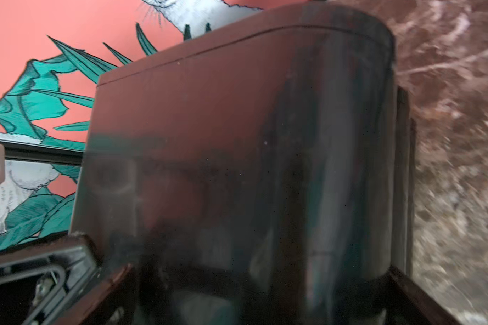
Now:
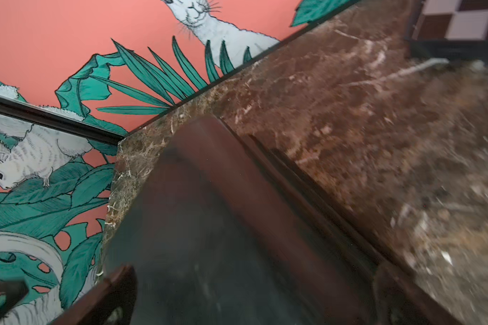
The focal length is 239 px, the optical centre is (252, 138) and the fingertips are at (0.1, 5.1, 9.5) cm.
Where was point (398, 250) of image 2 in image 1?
out of view
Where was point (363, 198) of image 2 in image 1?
[464, 254]
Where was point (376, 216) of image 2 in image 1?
out of view
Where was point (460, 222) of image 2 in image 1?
out of view
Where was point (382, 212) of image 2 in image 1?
out of view
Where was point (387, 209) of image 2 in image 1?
out of view
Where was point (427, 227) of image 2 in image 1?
out of view
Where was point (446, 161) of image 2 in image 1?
out of view
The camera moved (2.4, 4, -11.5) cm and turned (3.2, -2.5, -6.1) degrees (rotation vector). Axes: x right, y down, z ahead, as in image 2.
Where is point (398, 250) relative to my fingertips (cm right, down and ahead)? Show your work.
In image 1: out of view, so can't triangulate
Depth ≈ 24.5 cm
Right of the camera ≈ 15.0 cm
Down from the camera ≈ 10.7 cm
Offset = (right, down, depth) - fingertips = (15.0, 10.7, 24.5) - (0.1, 5.1, 9.5) = (14.9, 5.6, 15.0) cm
Between the fingers? no
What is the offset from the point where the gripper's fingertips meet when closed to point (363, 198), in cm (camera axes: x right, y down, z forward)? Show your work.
In image 1: (464, 254)
Lens distortion: small
Without the rotation = (464, 254) rotated by (-3.2, 2.5, 6.1) degrees = (475, 301)
Shift in x = 475 - 363 = 112 px
Pixels from centre = 475 - 252 = 223 px
Depth = (focal length · move right - pixels from centre · move ahead) / shift = (239 · 2.4 - 223 · (-11.5)) / 112 = (573.6 - (-2564.5)) / 112 = 3138.1 / 112 = 28.0 cm
Right of the camera ≈ 12.9 cm
Down from the camera ≈ 6.5 cm
Offset = (right, down, depth) - fingertips = (12.9, 6.5, 28.0) - (0.1, 5.1, 9.5) = (12.8, 1.4, 18.5) cm
Between the fingers? no
